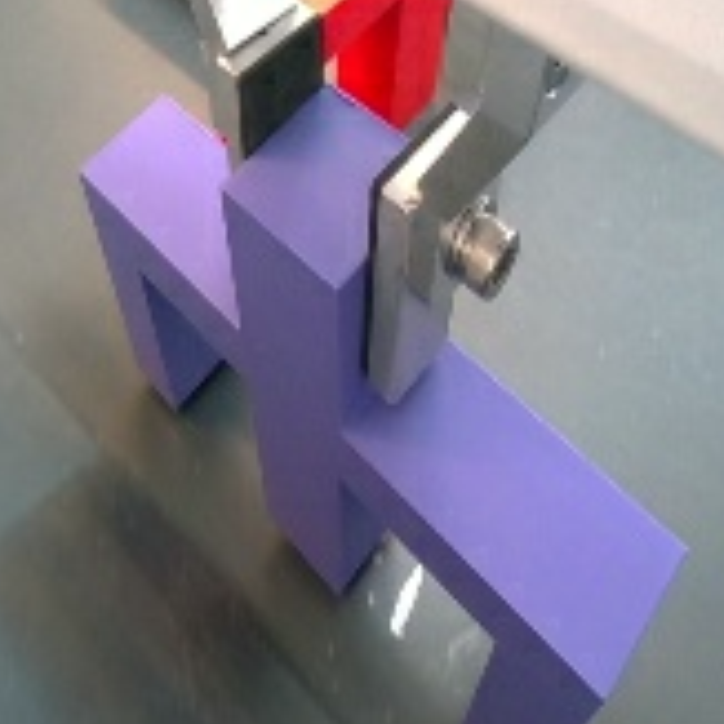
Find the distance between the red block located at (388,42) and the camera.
~10.5 inches
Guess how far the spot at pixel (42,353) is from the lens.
~9.5 inches
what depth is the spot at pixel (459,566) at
~5.4 inches
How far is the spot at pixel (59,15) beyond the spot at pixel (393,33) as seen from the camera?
~2.3 inches
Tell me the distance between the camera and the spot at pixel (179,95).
~11.9 inches
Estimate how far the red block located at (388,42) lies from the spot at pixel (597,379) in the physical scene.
~4.7 inches
